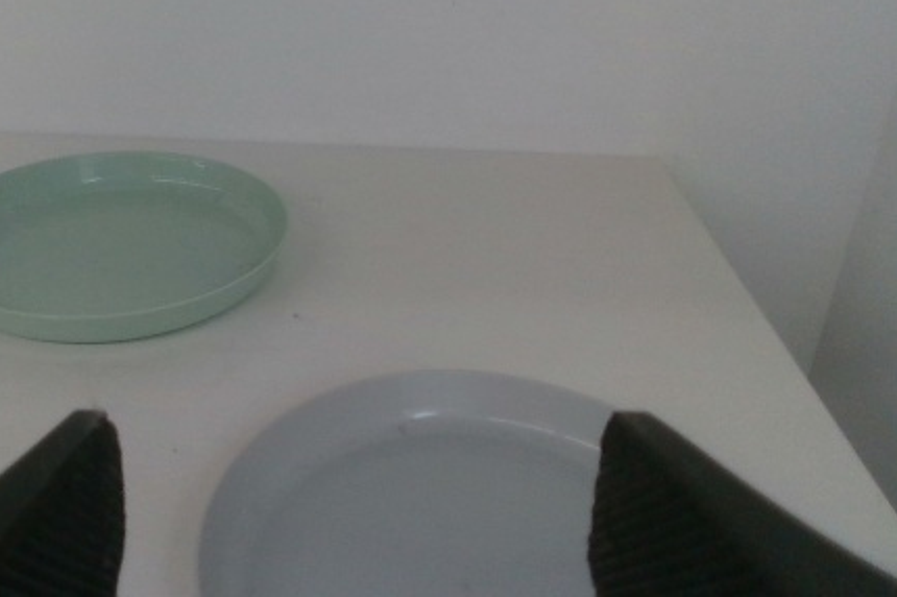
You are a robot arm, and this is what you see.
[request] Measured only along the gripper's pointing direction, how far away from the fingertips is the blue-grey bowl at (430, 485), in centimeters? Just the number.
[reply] 19.5
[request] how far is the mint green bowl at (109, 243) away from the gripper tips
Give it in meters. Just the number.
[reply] 0.413
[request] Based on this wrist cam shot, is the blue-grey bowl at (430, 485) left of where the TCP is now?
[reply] no
